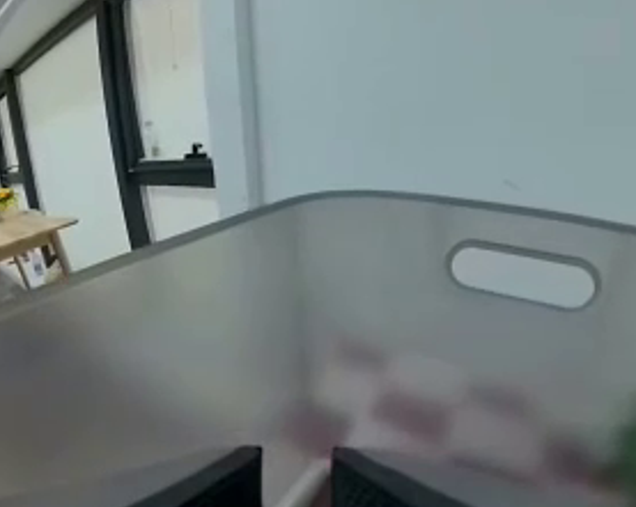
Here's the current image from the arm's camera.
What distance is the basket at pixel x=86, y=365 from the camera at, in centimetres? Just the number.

10.3

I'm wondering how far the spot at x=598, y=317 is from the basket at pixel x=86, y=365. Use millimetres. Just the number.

246

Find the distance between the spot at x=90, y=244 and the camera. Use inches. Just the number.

71.3

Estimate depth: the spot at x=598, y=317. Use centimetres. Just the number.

16.3

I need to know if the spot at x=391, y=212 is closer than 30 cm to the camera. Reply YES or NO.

YES

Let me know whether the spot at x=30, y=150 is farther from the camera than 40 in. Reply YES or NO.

YES

